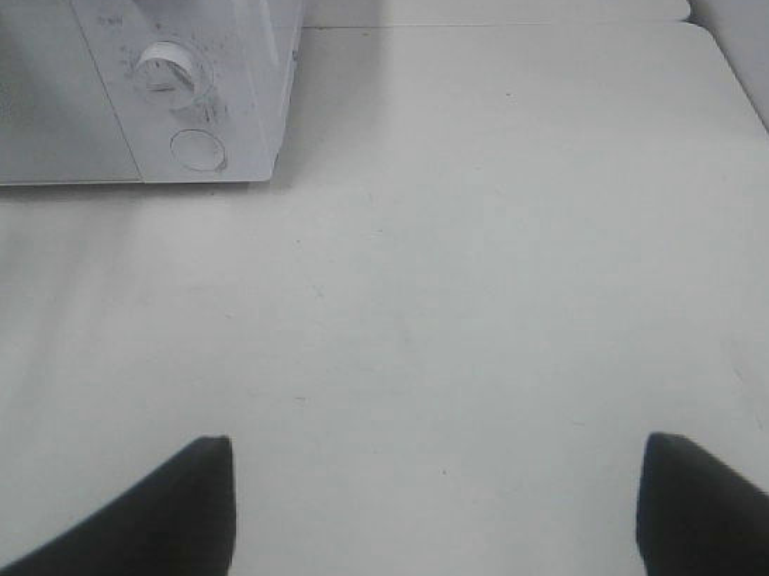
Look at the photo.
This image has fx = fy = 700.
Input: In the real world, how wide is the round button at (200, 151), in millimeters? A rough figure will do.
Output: Maybe 35 mm.
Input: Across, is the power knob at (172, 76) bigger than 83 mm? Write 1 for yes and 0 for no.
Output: 0
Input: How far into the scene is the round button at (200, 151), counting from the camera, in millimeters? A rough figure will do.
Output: That's 491 mm.
